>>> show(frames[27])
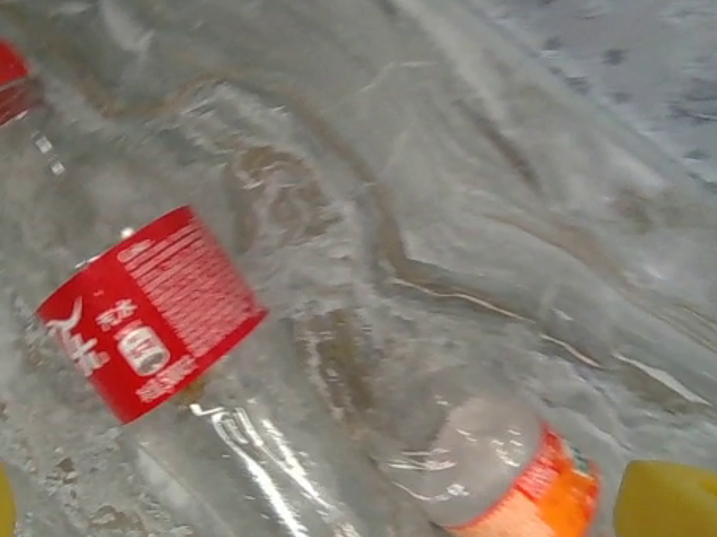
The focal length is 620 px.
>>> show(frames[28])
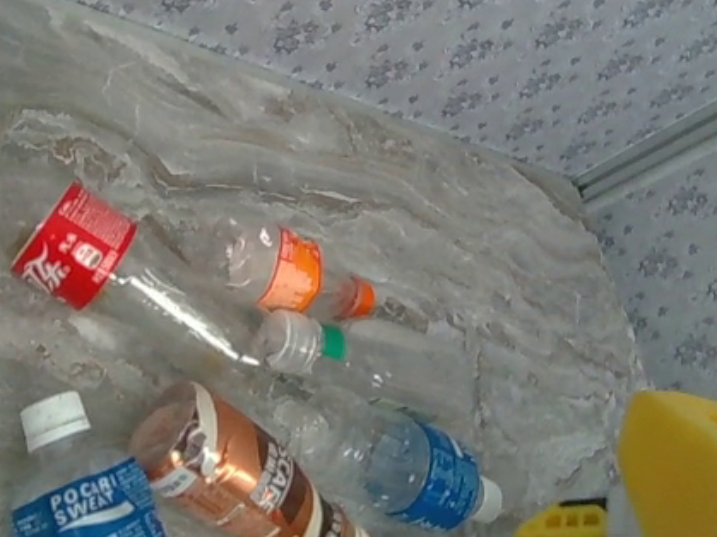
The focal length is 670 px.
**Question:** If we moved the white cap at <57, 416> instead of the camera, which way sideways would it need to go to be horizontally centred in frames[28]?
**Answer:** right

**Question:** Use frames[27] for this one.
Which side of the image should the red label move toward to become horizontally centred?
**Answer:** right

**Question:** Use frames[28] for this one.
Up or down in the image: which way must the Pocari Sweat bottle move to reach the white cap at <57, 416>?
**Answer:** up

